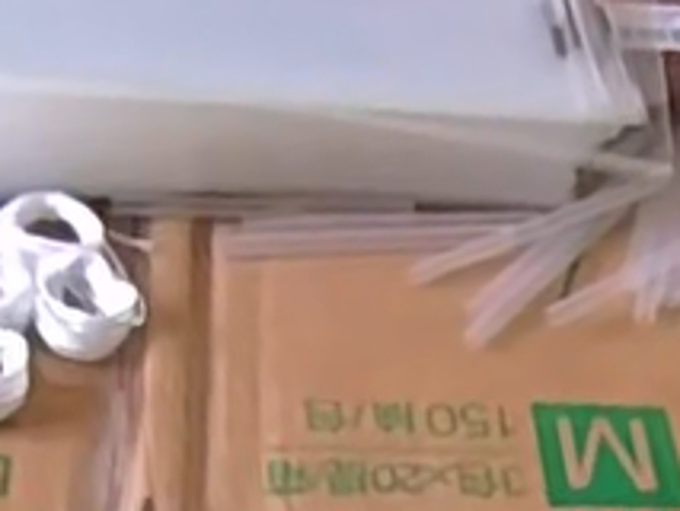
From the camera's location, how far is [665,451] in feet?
1.461

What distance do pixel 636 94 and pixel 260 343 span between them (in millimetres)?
126

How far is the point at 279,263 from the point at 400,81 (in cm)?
6.1

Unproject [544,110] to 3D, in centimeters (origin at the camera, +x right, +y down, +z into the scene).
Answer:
(5.5, -3.9, 49.3)

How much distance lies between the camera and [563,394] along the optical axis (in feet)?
1.507

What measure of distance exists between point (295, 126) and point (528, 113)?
2.46 inches

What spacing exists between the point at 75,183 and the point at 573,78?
5.48 inches

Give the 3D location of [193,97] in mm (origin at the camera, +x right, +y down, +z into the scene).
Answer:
(-40, -42, 493)

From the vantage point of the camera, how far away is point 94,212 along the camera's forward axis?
1.616 ft

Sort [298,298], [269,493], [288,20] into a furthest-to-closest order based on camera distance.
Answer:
1. [288,20]
2. [298,298]
3. [269,493]

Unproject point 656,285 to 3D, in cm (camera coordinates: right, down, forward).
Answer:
(8.3, 0.8, 48.7)

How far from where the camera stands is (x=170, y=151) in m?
0.498

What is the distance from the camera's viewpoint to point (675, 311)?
0.481 meters

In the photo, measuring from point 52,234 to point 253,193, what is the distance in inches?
2.22

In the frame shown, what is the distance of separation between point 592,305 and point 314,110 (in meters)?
0.089

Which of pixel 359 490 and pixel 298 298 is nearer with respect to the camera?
pixel 359 490

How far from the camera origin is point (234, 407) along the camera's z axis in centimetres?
44.7

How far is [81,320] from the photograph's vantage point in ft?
1.510

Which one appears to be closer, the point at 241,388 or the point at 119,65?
the point at 241,388

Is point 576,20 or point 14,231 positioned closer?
point 14,231

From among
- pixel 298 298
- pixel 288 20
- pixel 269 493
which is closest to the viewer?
pixel 269 493

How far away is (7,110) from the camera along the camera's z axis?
489mm

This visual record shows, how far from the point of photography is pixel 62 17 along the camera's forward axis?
513 mm
